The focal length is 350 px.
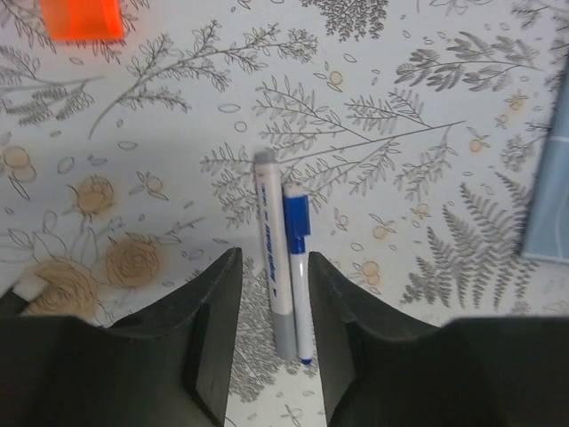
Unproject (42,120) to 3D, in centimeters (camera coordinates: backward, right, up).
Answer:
(-16.5, -11.3, 4.6)

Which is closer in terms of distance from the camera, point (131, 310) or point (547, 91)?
point (131, 310)

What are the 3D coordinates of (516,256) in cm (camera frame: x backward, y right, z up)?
(-25.1, 17.5, -2.9)

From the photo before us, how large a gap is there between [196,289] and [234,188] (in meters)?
0.102

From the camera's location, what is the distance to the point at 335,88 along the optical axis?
0.655 feet

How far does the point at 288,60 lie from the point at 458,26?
113mm

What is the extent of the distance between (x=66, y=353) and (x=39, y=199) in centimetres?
16.8

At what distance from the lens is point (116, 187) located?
0.583ft

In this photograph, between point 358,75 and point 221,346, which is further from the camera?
point 358,75

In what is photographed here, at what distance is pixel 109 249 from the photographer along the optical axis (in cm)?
18.1

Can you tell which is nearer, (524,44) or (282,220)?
(282,220)

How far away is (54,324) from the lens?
3.3 centimetres

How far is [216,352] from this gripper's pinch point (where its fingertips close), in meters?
0.061

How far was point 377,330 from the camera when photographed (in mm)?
68

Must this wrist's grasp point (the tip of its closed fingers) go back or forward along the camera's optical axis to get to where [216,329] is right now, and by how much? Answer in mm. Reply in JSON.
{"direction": "back", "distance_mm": 57}

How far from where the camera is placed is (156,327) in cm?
6.9

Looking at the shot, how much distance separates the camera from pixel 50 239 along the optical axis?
0.569 ft

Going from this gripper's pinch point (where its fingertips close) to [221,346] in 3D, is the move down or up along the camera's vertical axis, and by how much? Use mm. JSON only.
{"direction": "down", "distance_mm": 20}

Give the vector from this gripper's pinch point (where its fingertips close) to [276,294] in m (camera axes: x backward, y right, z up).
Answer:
(-0.055, 0.001, -0.027)

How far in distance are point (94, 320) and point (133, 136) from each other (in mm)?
100

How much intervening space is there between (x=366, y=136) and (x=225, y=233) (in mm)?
101

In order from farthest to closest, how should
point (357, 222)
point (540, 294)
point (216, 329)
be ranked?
1. point (540, 294)
2. point (357, 222)
3. point (216, 329)

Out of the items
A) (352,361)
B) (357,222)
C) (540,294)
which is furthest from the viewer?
(540,294)

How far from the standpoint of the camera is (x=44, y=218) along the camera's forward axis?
0.563 ft

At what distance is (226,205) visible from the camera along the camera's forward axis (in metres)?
0.193

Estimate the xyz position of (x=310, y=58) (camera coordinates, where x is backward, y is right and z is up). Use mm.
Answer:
(-193, 18, 88)

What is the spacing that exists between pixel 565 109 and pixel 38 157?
1.062 feet
